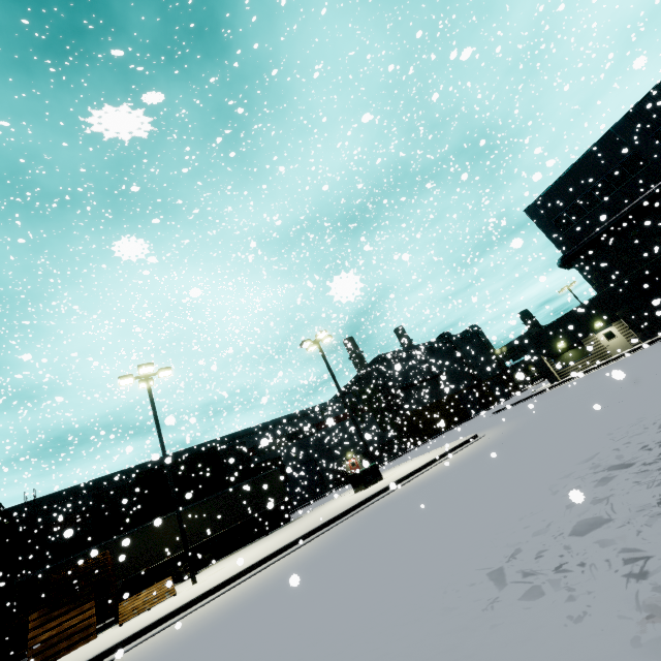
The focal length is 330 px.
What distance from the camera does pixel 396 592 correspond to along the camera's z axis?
4230 millimetres

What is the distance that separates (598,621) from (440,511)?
5.22 metres

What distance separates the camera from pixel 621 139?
2545cm

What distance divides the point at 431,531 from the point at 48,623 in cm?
1611

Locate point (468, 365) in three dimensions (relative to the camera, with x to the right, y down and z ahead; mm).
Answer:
(27013, 6779, 64750)

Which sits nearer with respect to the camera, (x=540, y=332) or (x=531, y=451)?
(x=531, y=451)

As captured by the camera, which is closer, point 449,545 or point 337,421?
point 449,545

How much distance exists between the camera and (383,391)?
5897 cm

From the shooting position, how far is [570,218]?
2894 cm

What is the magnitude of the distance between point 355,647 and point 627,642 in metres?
2.52

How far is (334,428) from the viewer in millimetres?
46906

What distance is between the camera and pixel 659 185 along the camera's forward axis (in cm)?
2338

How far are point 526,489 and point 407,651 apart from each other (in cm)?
396

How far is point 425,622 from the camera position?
325cm

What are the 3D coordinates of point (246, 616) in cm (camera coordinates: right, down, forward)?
(-166, 565, 654)

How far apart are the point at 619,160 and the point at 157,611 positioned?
39042mm

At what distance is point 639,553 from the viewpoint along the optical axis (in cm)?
273

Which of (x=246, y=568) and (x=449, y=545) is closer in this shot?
(x=449, y=545)

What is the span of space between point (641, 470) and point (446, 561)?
2.78m

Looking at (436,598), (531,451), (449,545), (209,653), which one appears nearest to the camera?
(436,598)

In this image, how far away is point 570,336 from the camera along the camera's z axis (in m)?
30.2

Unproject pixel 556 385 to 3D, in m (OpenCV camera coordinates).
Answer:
(20.17, 4.94, 29.55)

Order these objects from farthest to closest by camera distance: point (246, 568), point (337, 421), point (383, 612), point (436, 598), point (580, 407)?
point (337, 421) > point (580, 407) > point (246, 568) > point (383, 612) > point (436, 598)
